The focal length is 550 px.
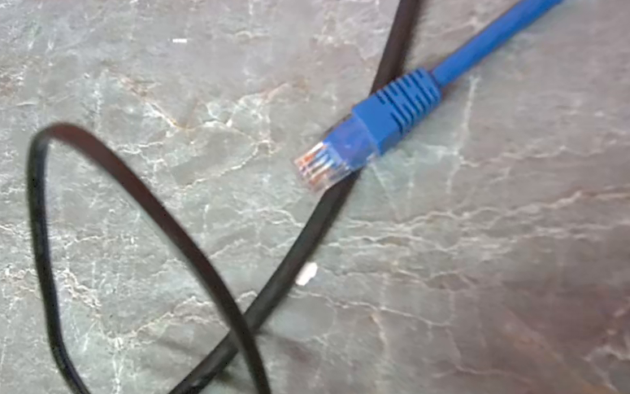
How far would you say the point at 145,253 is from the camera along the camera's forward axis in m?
0.18

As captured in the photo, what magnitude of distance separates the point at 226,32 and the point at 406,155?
8.1 cm

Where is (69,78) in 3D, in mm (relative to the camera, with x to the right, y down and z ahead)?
(-102, -45, 221)

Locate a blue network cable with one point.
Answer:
(386, 114)

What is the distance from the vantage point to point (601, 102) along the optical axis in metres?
0.15

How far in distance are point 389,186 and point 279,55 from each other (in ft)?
0.20

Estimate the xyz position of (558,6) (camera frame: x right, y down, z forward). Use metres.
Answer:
(0.065, -0.048, 0.162)

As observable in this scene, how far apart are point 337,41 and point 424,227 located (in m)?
0.07

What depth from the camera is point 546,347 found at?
138mm

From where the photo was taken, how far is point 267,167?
0.18m

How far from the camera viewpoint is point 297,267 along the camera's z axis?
16.2 centimetres

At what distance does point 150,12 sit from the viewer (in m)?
0.21

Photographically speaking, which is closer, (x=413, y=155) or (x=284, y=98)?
(x=413, y=155)

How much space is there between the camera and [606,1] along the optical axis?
0.16 meters

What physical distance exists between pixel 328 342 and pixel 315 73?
0.264 feet

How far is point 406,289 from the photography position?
15.3 cm

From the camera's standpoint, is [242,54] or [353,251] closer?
[353,251]

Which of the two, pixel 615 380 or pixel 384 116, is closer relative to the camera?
pixel 615 380
